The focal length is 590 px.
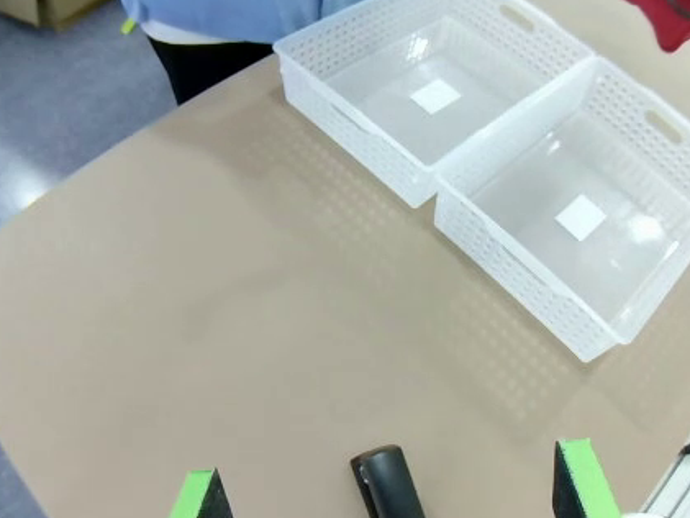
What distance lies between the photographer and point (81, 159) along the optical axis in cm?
171.8

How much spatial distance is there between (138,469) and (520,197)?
435mm

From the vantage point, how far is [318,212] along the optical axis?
0.555 m

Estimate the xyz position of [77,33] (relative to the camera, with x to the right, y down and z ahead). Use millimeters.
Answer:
(-1023, -885, 2034)

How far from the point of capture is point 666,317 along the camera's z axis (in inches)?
20.74

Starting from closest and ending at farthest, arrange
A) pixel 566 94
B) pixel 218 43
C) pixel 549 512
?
pixel 549 512 → pixel 566 94 → pixel 218 43

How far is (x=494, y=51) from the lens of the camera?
27.35 inches

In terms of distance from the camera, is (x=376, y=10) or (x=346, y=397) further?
(x=376, y=10)

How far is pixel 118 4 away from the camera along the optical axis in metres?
2.113

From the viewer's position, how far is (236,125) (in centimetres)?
60.5

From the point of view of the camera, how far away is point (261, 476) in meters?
0.430

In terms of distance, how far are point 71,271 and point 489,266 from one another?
0.380 m

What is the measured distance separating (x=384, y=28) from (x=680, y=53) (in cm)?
46.5

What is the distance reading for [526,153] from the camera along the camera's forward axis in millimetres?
613

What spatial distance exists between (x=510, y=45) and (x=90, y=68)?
5.666 ft

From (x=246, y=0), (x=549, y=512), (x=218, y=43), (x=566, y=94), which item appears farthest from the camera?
(x=218, y=43)

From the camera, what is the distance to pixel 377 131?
1.695 ft

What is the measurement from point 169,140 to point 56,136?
1.429m

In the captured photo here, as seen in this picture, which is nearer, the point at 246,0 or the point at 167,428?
the point at 167,428

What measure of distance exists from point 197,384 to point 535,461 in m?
0.282

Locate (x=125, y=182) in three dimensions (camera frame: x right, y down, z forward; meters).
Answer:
(-0.217, -0.078, 0.560)

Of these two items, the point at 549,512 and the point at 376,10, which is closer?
the point at 549,512

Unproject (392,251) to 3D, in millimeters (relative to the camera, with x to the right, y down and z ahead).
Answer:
(43, -7, 540)
